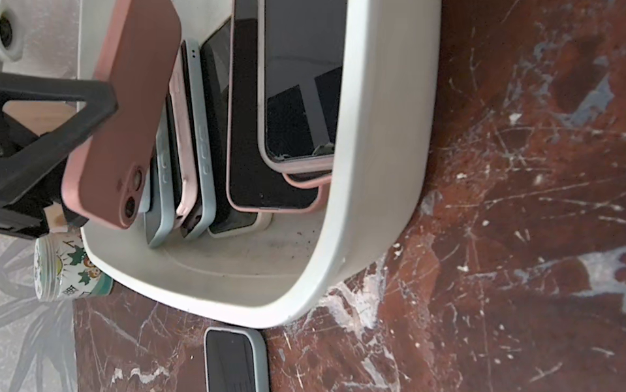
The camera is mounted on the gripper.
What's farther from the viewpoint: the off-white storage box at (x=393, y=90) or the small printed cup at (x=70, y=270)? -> the small printed cup
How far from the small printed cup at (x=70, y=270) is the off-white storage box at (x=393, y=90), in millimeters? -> ~493mm
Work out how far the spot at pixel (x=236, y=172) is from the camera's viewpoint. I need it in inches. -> ~11.3in
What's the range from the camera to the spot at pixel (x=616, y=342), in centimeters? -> ~16.7cm
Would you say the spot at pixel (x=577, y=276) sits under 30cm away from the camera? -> yes
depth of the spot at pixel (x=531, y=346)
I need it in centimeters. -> ~18.6cm
